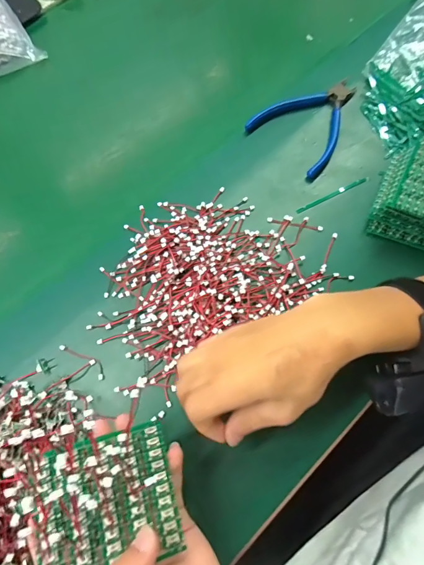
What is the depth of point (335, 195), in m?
0.378
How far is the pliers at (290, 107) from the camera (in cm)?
41.6
